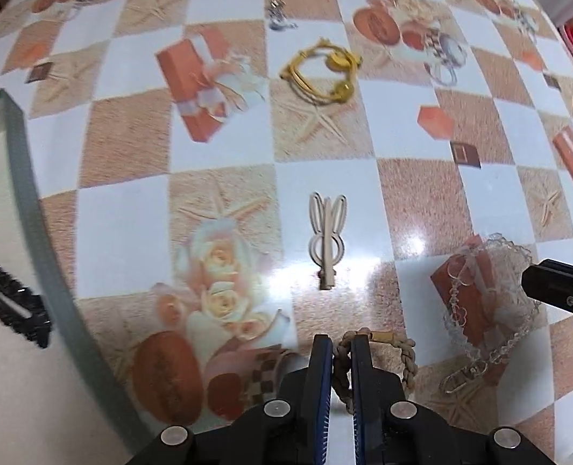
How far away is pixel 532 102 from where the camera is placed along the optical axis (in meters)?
0.246

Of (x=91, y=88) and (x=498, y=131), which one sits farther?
(x=498, y=131)

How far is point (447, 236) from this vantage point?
198 mm

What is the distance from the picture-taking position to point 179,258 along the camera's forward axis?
7.02 inches

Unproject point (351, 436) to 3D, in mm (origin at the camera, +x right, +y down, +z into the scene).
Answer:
(33, 117, 161)

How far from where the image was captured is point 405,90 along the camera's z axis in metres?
0.224

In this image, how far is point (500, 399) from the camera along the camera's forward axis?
0.173 metres

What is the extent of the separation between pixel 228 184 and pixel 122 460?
0.577 ft

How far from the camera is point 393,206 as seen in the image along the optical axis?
0.199 m

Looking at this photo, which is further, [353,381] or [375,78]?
[375,78]

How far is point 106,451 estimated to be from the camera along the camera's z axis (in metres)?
0.142

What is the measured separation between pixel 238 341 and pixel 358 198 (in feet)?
0.357

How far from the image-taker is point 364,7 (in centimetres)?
24.6

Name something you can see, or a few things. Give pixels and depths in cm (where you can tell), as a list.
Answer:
- beige bunny hair clip (327, 236): 18.9 cm
- tan braided rope bracelet (406, 355)
- checked tablecloth (230, 149): 19.7 cm
- chain (489, 317)
- yellow cord bracelet (322, 72)
- grey-rimmed tray (41, 241)

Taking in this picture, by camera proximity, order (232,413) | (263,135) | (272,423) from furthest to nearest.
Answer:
(263,135), (232,413), (272,423)

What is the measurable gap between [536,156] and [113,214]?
0.331m

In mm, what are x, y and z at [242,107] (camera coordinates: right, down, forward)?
(-30, -81, 205)

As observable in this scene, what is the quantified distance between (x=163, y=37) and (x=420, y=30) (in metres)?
0.220
